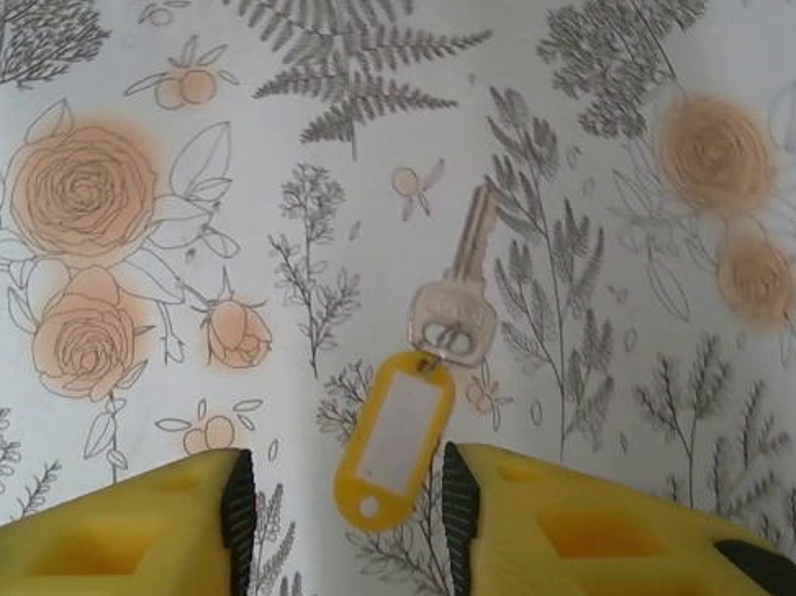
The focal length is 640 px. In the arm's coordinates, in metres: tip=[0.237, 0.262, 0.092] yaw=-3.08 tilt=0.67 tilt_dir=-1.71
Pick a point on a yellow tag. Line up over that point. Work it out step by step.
Yellow tag: pixel (405, 415)
Going straight down, the gripper lands at: (299, 433)
Offset right in the image ≈ 0.028 m
Offset up in the image ≈ 0.004 m
Image right, in the arm's axes = (cos(yaw), sin(yaw)) = (cos(-3.08), sin(-3.08)) = (-0.998, -0.062)
Image up, in the arm's axes = (-sin(yaw), cos(yaw)) = (0.062, -0.998)
Move = offset right * image right + offset up * image up = 0.028 * (-0.998, -0.062) + 0.004 * (0.062, -0.998) = (-0.028, -0.006) m
New position = tip + move = (0.237, 0.262) + (-0.028, -0.006) = (0.209, 0.256) m
Distance to move = sqrt((-0.028)^2 + (-0.006)^2) = 0.029 m
Lined up already (within 0.02 m)? 0.029 >= 0.02, so no
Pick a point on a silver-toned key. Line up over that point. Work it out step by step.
Silver-toned key: pixel (452, 315)
Going straight down, the gripper lands at: (299, 433)
Offset right in the image ≈ 0.043 m
Offset up in the image ≈ 0.030 m
Image right, in the arm's axes = (cos(yaw), sin(yaw)) = (cos(-3.08), sin(-3.08)) = (-0.998, -0.062)
Image up, in the arm's axes = (-sin(yaw), cos(yaw)) = (0.062, -0.998)
Move = offset right * image right + offset up * image up = 0.043 * (-0.998, -0.062) + 0.030 * (0.062, -0.998) = (-0.041, -0.033) m
New position = tip + move = (0.237, 0.262) + (-0.041, -0.033) = (0.196, 0.229) m
Distance to move = sqrt((-0.041)^2 + (-0.033)^2) = 0.053 m
Lined up already (within 0.02 m)? 0.053 >= 0.02, so no
